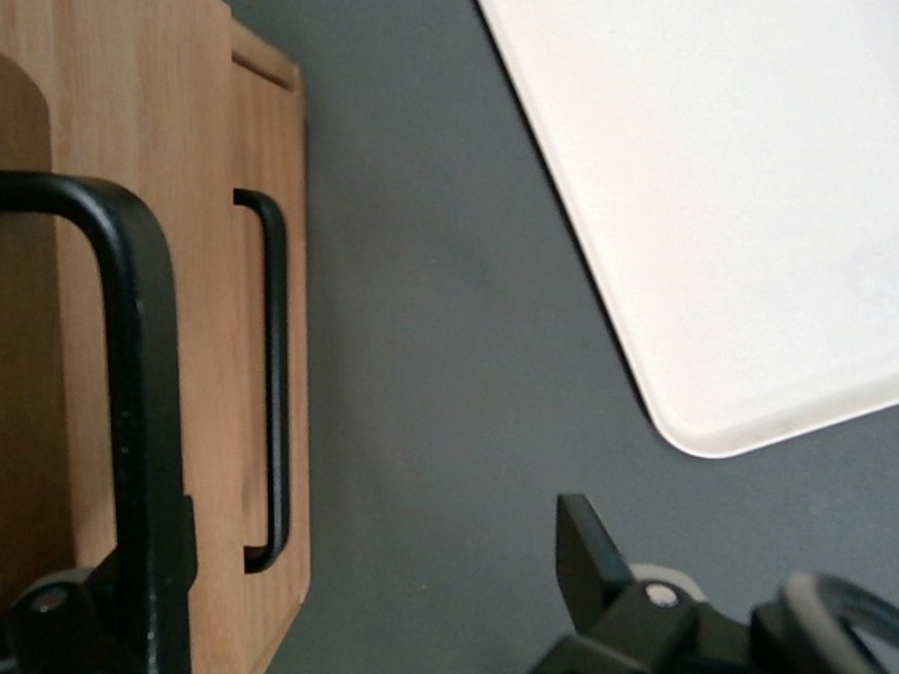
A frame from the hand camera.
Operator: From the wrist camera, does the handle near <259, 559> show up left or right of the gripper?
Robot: left
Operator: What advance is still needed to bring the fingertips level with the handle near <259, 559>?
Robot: 105 millimeters
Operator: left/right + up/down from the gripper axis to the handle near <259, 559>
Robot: 57 millimeters to the left, then 77 millimeters down
